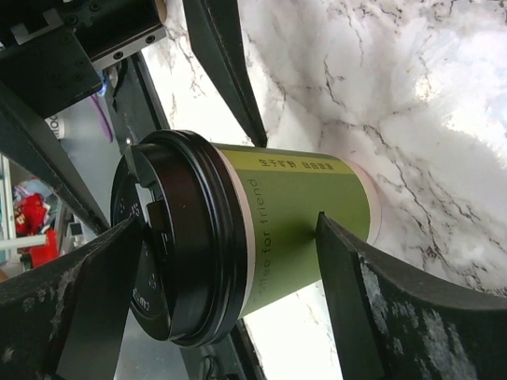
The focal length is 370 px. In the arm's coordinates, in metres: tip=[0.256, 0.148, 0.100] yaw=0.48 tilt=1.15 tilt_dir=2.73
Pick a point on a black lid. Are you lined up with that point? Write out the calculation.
Black lid: at (190, 280)
Where the gripper would land, going straight down: (227, 228)
Error right in the image ~ 0.015 m, ignoring height (the point only appears left of the landing spot because of the viewpoint)
Error up in the image ~ -0.011 m
Image right, in the arm's axes = (cos(yaw), sin(yaw)) = (cos(0.48), sin(0.48)) = (0.887, 0.462)
Image up, in the arm's axes = (-sin(yaw), cos(yaw)) = (-0.462, 0.887)
Move = error right * image right + error up * image up = 0.015 * (0.887, 0.462) + (-0.011) * (-0.462, 0.887) = (0.018, -0.003) m
Target = tip + move = (0.256, 0.148) + (0.018, -0.003) = (0.274, 0.145) m
Distance to move = sqrt(0.018**2 + (-0.003)**2) = 0.018 m
Lined up (within 0.02 m)? 0.018 < 0.02, so yes
